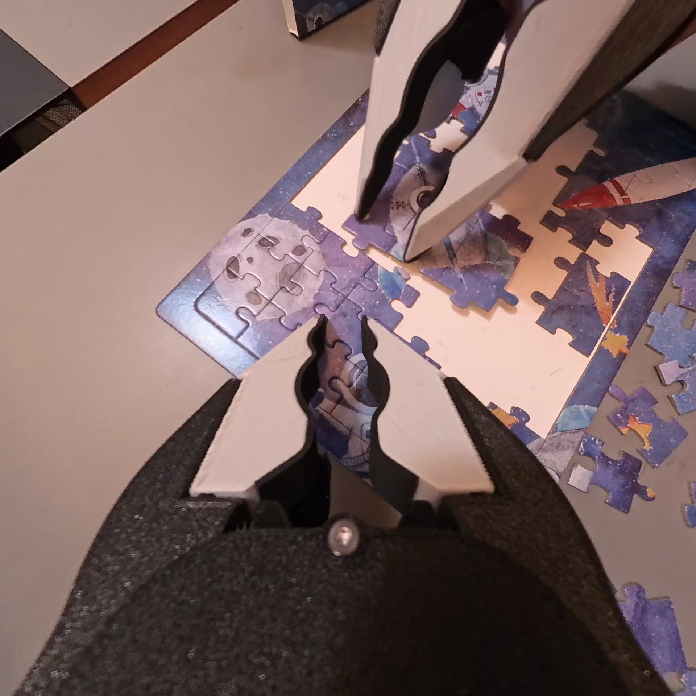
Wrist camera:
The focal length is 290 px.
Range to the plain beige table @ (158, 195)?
about 170mm

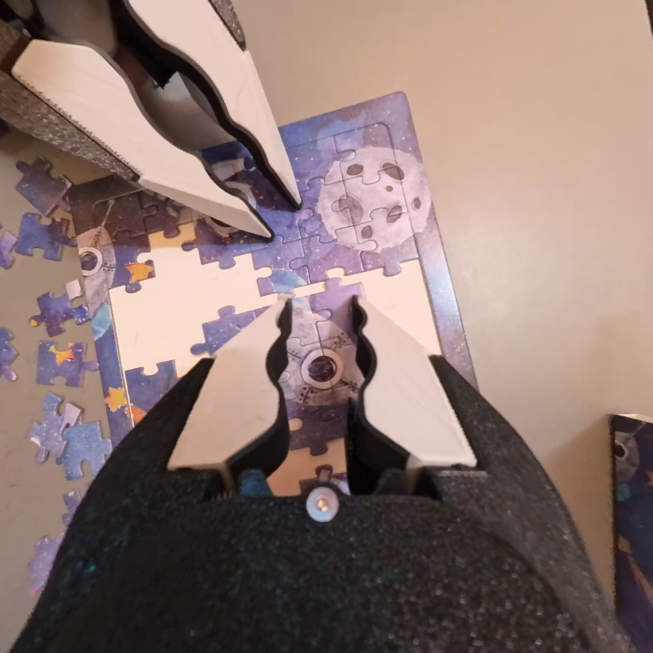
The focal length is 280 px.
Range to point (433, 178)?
about 157mm

